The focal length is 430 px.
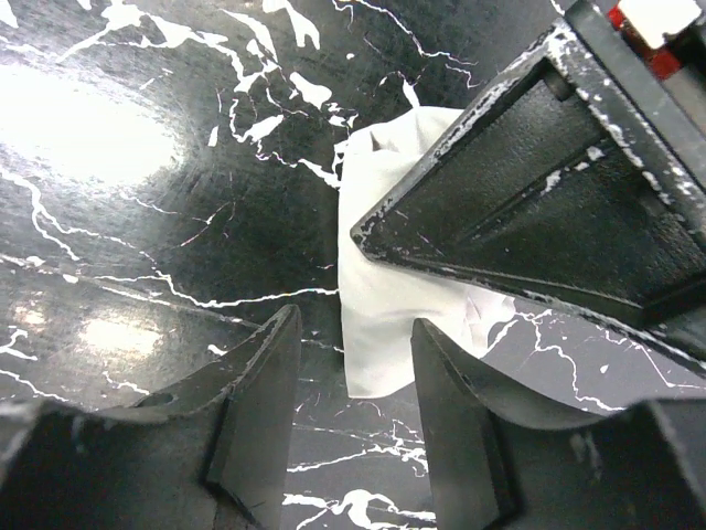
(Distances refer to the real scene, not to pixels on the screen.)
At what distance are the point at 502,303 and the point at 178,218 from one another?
13.3 centimetres

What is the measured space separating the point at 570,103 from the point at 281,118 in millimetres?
90

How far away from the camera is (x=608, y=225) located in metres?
0.095

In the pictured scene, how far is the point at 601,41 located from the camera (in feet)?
0.246

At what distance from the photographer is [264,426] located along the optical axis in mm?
97

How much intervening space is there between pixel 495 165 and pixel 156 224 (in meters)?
0.107

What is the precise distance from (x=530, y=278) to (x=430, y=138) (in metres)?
0.064

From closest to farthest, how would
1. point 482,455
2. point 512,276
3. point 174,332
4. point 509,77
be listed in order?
point 482,455
point 509,77
point 512,276
point 174,332

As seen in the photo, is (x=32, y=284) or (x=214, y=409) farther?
(x=32, y=284)

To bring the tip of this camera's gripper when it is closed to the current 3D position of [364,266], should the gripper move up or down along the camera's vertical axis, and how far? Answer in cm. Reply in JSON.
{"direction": "up", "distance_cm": 2.0}

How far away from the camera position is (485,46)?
0.158 m

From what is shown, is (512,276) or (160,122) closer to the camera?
(512,276)

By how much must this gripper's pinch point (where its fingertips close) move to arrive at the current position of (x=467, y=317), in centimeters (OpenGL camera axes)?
(4.5, 0.1, -2.0)

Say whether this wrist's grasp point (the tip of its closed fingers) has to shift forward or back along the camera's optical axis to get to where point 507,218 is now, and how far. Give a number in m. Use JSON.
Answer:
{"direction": "back", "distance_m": 0.042}

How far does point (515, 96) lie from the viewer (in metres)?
0.094

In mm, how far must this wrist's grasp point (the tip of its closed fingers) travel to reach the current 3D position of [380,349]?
18

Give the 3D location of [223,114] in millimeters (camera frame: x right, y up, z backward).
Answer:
(-43, 50, -138)

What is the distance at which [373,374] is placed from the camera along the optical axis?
16.7 cm

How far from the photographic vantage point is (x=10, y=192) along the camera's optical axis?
0.127 meters

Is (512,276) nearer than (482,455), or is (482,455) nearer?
(482,455)

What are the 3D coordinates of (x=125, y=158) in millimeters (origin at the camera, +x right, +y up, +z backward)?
(-72, 35, -133)

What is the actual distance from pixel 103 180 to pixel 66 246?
0.080 ft

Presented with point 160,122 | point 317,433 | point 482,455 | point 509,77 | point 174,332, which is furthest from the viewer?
point 317,433

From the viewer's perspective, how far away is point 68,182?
0.130m

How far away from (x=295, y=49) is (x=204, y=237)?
69 millimetres

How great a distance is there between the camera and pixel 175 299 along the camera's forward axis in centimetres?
15.1

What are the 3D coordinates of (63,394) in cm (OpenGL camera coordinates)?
(-10.3, -4.4, -14.9)
